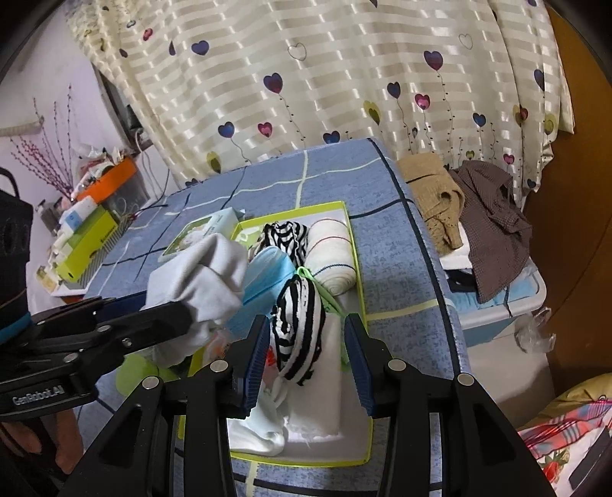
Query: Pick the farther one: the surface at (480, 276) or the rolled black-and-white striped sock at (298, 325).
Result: The surface at (480, 276).
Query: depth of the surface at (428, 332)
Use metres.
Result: 0.156m.
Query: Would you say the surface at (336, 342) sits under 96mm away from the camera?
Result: No.
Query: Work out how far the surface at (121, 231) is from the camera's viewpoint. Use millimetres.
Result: 561mm.
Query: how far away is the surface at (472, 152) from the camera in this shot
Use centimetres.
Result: 52.4cm.
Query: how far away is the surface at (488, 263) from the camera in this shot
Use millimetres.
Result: 420mm.
